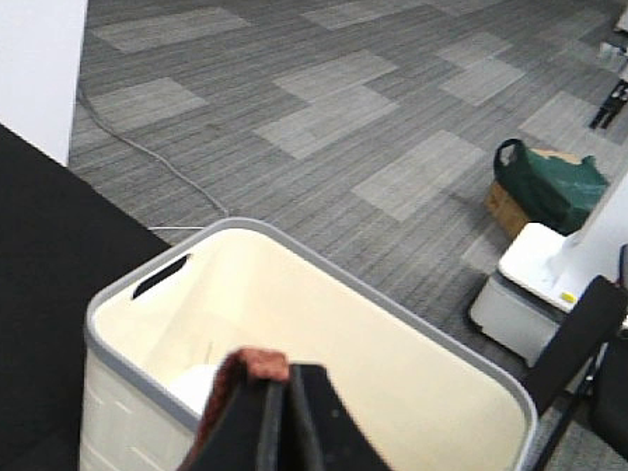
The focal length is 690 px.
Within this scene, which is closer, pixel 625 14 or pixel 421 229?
pixel 421 229

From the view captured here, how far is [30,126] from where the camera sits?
56.77 inches

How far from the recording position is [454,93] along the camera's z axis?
12.972 ft

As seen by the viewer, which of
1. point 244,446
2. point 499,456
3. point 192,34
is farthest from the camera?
point 192,34

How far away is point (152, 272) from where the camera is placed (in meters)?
0.644

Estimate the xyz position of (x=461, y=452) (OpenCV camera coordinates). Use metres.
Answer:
(0.147, 0.216, 0.703)

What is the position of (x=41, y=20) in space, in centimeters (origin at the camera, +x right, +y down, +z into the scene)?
(-52.2, -41.2, 130.7)

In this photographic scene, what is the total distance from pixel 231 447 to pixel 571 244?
2210 millimetres

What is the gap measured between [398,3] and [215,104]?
2.472m

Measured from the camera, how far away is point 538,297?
2.131 meters

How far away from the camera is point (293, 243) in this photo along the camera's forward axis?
29.07 inches

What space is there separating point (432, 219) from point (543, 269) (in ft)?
2.166

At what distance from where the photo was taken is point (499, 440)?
66.0 cm

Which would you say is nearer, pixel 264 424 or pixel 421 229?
pixel 264 424

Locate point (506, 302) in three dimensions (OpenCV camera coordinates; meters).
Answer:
(0.598, 0.207, 2.195)

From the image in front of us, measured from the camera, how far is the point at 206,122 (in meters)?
2.867

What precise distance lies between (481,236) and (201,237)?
224.5 centimetres

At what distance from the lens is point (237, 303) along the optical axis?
789mm

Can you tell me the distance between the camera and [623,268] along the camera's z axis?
147.5cm

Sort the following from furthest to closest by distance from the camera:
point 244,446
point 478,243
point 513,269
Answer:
point 478,243, point 513,269, point 244,446

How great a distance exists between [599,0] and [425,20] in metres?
2.689

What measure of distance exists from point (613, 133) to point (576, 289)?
7.523ft

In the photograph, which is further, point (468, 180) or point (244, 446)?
point (468, 180)
